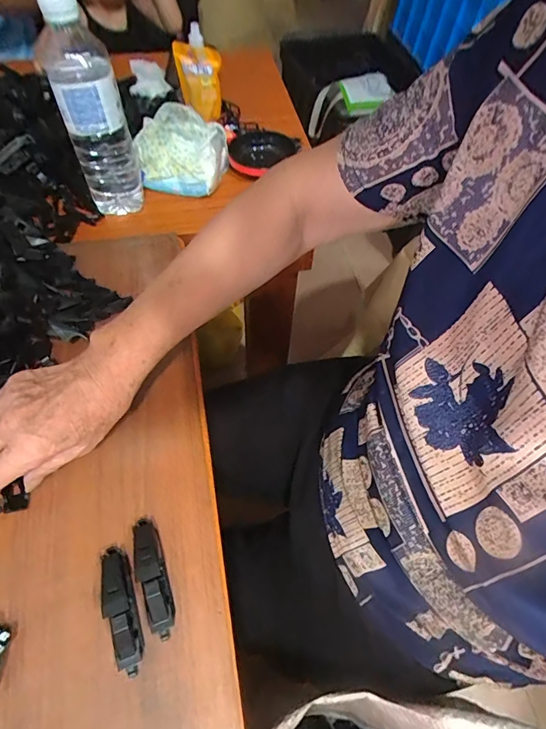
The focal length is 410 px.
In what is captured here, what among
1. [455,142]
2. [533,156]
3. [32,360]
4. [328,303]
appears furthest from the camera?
[328,303]

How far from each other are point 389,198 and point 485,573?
0.829 ft

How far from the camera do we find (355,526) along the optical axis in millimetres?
361

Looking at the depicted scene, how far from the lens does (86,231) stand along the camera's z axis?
511 mm

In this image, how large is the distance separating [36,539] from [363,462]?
0.891 feet

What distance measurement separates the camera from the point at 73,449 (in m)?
0.322

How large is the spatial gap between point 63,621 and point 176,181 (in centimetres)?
49.8

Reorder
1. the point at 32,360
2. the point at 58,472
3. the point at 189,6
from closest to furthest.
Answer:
1. the point at 58,472
2. the point at 32,360
3. the point at 189,6

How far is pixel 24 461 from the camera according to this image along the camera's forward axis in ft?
0.976

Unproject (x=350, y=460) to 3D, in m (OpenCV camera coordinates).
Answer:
(0.070, 0.087, 0.373)

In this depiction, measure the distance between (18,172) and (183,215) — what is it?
0.209 meters

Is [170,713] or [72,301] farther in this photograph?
[72,301]

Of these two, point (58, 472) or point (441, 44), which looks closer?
point (58, 472)

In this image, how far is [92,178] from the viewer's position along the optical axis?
1.610 feet

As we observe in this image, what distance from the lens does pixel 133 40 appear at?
102.7 cm

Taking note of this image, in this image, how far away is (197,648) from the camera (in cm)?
29.2

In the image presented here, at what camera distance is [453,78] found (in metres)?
0.243

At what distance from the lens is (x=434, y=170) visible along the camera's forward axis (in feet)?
0.890

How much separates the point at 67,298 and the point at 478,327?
0.380 metres

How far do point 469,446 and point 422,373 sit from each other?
58 millimetres

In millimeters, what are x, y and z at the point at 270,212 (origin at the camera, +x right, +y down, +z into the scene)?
(-2, -124, 337)

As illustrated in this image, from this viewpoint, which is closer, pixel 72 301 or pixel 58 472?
pixel 58 472

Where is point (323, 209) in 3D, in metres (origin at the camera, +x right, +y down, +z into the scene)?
(0.041, -0.125, 0.335)
